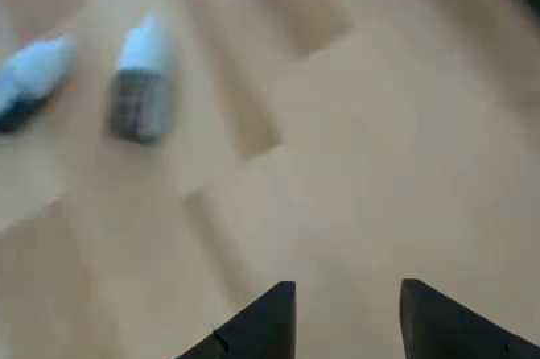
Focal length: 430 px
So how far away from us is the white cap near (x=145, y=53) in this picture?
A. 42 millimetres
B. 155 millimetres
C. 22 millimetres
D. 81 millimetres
B
